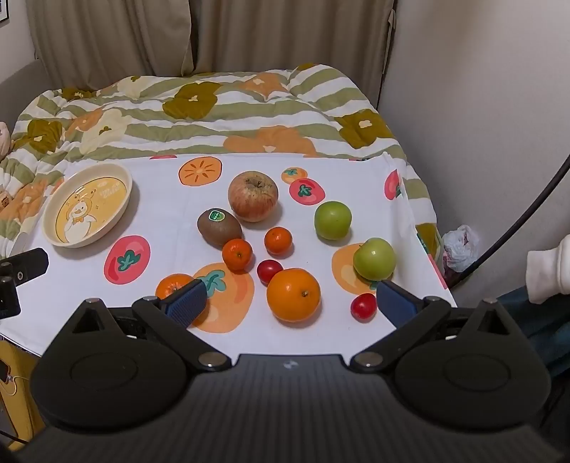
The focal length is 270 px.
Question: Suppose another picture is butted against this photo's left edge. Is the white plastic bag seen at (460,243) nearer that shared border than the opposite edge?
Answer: no

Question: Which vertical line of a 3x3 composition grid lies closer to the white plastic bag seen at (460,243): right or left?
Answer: right

